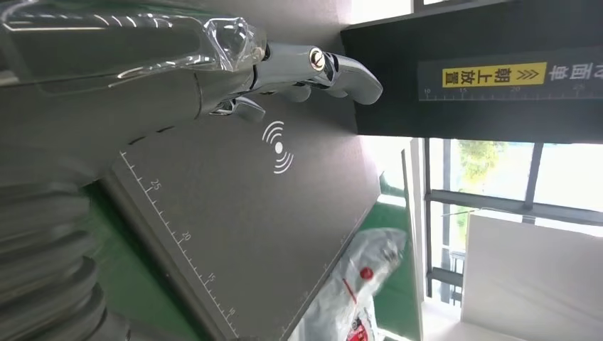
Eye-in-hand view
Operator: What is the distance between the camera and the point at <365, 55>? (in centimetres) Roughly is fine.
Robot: About 36 centimetres from the camera.
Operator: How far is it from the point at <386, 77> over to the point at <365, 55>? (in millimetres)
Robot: About 35 millimetres.
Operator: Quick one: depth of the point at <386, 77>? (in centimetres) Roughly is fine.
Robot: Its depth is about 36 centimetres.
